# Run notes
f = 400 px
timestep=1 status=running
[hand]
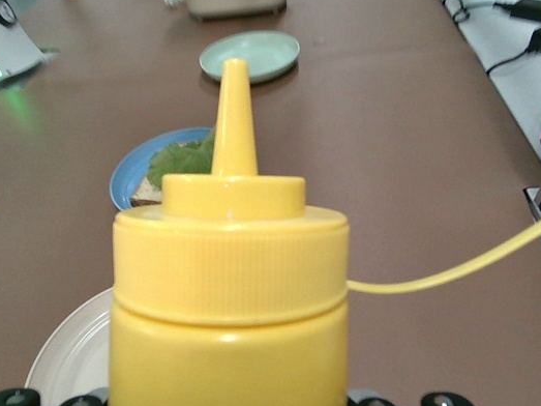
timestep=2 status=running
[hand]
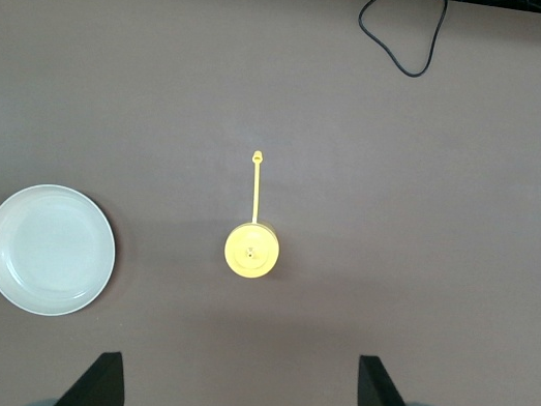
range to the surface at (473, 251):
62.0 cm
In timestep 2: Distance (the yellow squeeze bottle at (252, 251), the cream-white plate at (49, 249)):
36.2 cm
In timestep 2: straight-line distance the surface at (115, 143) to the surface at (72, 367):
35.9 cm
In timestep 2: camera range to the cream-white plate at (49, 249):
61.3 cm
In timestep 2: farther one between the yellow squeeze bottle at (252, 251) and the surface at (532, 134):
the surface at (532, 134)
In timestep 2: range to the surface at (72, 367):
61.8 cm
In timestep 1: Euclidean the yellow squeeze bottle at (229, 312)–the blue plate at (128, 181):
52.4 cm
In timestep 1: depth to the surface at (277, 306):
8.3 cm
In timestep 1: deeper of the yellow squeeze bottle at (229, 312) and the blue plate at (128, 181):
the blue plate
